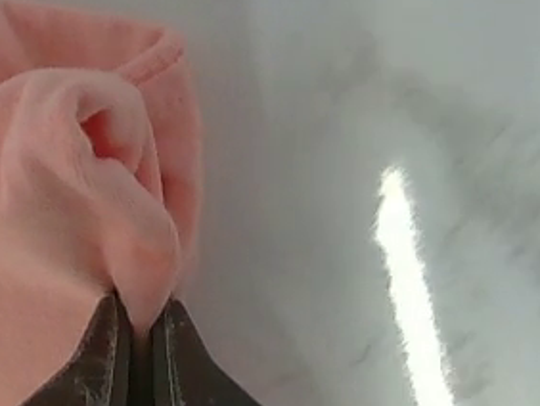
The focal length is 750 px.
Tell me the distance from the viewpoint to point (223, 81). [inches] About 6 inches.
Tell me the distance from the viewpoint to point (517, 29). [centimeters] About 15 centimeters.
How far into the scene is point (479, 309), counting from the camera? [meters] About 0.16 meters.
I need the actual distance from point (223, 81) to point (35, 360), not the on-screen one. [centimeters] About 7 centimeters.
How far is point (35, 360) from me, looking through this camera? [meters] About 0.15 meters.
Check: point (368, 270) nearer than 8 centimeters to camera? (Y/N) N.
